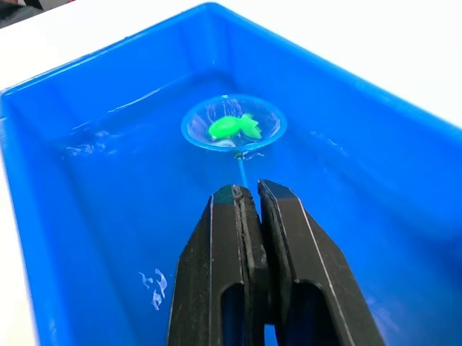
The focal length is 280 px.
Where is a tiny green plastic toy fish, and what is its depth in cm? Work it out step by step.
Position in the image: (225, 127)
Opposite edges: (210, 126), (256, 126)
Size in pixels = 256 − 210 = 46 px
Physical size ≈ 3.3 cm
Distance from the camera = focal length × physical size ÷ size in pixels = 280 × 3.3 ÷ 46 = 20.1 cm
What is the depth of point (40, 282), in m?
0.102
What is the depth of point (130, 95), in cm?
25.3
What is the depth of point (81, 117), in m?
0.242
